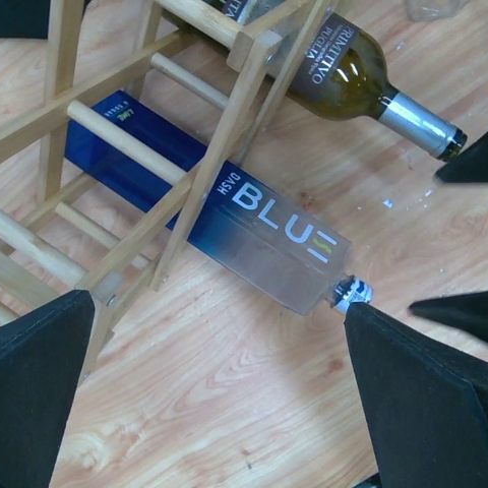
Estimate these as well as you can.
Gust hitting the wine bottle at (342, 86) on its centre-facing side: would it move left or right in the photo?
Right.
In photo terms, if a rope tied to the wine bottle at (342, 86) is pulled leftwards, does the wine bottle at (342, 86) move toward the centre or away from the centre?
Toward the centre.
